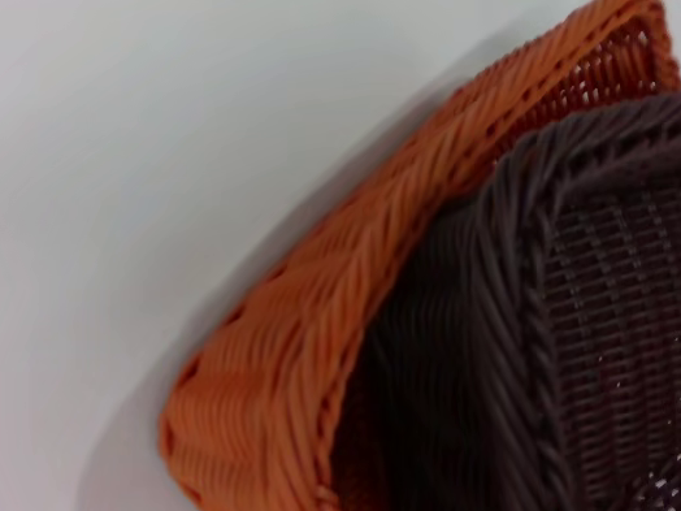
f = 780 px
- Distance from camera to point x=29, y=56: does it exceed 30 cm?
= no
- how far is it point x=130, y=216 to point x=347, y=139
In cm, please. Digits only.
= 10.8
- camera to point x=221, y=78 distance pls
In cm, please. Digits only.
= 27.7
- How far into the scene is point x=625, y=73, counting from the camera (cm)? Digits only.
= 36.0
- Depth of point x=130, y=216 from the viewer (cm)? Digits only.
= 25.1
